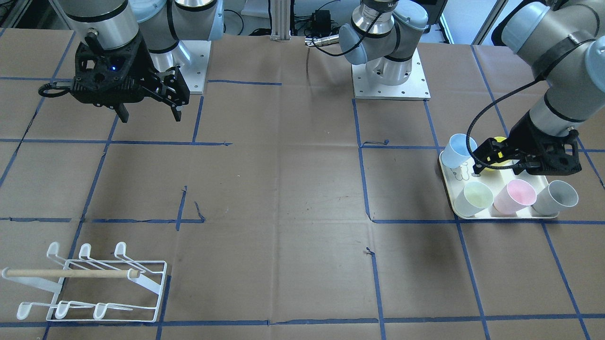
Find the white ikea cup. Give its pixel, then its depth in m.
(475, 197), 0.849 m
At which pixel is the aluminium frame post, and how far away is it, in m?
(280, 9), 1.091 m
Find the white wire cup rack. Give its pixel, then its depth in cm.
(87, 289), 74.7 cm
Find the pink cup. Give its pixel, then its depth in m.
(517, 193), 0.843 m
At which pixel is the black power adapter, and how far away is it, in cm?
(323, 22), 226.9 cm
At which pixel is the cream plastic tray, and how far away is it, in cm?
(456, 179), 94.3 cm
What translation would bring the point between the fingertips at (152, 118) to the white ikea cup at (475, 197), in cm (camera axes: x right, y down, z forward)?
71.5, 16.1, 25.6
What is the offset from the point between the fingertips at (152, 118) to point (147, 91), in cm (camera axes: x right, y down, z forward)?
2.7, -2.9, -7.8
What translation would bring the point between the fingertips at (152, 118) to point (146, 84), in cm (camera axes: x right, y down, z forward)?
2.6, -3.9, -7.9
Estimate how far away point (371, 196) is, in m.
0.90
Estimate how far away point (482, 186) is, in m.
0.94
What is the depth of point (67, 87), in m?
0.42
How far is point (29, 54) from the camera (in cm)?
110.4
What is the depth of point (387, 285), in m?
0.79
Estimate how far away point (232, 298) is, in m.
0.75
